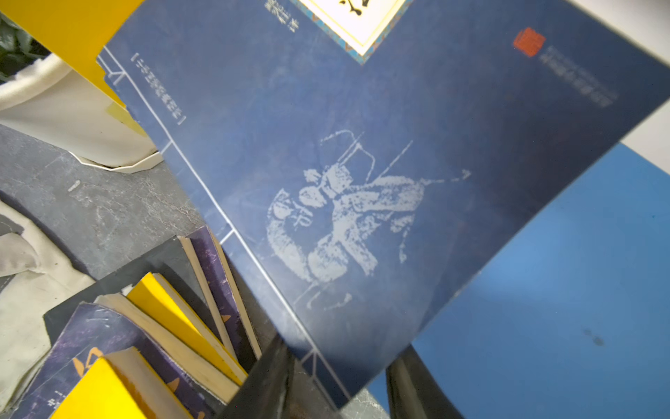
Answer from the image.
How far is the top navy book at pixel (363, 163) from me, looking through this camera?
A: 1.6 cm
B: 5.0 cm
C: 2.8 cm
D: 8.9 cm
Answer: D
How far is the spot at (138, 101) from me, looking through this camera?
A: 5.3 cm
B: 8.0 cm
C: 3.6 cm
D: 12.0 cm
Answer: D
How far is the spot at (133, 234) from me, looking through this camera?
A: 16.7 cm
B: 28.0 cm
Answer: B
